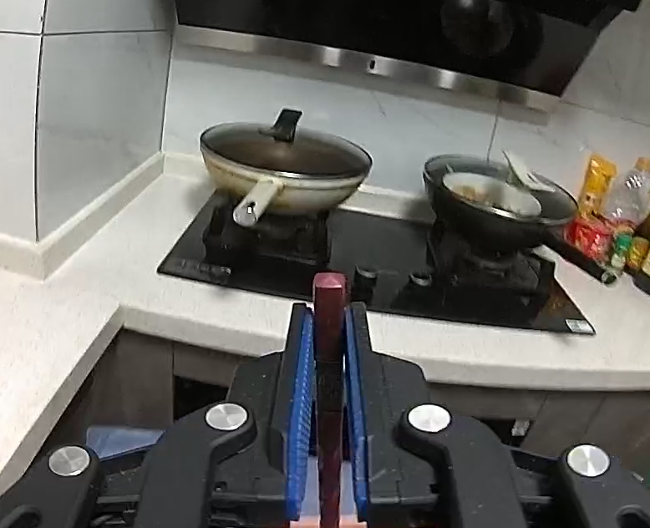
The picture puts the spot at pixel (562,112) at a depth of 113.7 cm.
The picture puts the spot at pixel (438,109) at a depth of 114.6 cm.
The picture puts the spot at pixel (80,82) at a depth of 69.9 cm.
The picture puts the spot at pixel (15,302) at a depth of 62.9 cm.
The picture puts the spot at pixel (37,216) at a depth of 66.4 cm.
The picture puts the spot at pixel (541,139) at a depth of 116.9 cm.
